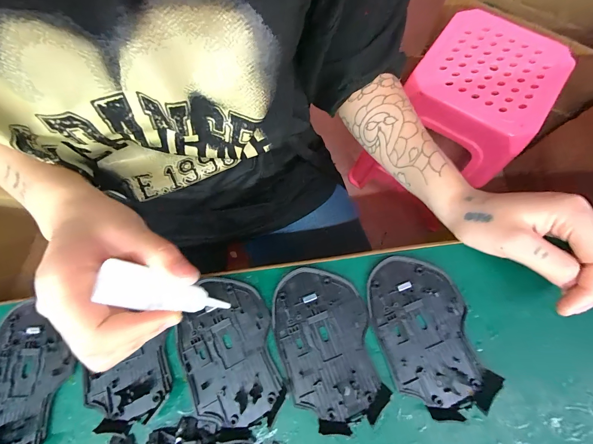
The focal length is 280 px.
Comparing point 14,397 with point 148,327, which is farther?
point 14,397

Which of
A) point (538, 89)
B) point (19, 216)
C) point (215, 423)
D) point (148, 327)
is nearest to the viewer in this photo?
point (148, 327)

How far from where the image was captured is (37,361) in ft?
0.722

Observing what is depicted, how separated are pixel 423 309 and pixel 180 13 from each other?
0.268 meters

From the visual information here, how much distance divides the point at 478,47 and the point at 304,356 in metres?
0.786

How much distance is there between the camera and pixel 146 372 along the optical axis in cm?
21.6

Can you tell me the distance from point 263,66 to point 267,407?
0.252 m

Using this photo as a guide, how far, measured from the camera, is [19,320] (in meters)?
0.230

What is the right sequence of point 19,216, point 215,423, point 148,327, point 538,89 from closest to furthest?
point 148,327, point 215,423, point 538,89, point 19,216

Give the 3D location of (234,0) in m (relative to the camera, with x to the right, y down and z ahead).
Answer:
(-0.040, -0.141, 0.176)

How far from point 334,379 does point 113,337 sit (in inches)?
6.01

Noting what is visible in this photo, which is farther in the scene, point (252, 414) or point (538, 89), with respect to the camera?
point (538, 89)

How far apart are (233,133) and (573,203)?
267mm

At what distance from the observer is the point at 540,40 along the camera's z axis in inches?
25.96

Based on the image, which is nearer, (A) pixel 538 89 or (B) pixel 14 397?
(B) pixel 14 397

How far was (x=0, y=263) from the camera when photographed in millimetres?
929

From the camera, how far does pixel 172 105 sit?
21.9cm

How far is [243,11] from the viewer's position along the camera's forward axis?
0.601 ft

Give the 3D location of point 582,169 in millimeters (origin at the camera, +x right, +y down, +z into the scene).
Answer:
(834, -152, 811)

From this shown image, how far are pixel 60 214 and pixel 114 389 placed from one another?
0.136 metres

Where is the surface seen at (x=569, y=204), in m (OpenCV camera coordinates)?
(0.190, -0.012, 0.194)

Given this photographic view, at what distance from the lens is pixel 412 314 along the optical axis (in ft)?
0.730

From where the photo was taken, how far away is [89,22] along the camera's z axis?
159 millimetres
